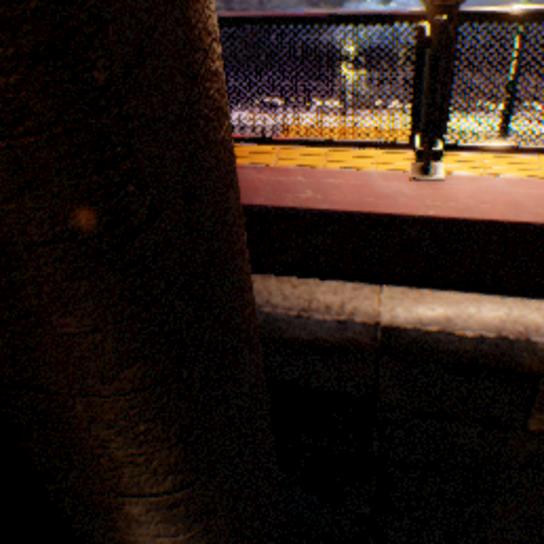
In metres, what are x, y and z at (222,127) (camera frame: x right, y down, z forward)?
(-0.23, -0.65, 2.89)

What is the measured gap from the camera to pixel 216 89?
273 centimetres

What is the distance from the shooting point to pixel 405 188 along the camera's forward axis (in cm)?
519

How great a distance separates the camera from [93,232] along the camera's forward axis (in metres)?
1.92

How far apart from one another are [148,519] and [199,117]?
6.27 ft

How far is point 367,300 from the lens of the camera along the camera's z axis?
5.51 meters

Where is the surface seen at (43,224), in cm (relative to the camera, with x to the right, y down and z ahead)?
(-66, -14, 186)

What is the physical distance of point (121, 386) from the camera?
249cm

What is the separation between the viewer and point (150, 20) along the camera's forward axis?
6.22 ft

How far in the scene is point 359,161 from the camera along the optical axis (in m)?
6.96

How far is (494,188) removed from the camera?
16.8 feet

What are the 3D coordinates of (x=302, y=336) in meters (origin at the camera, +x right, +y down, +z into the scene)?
(0.20, 0.46, 5.65)

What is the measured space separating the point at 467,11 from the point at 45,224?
11.8 feet

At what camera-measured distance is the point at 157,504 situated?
3191 millimetres
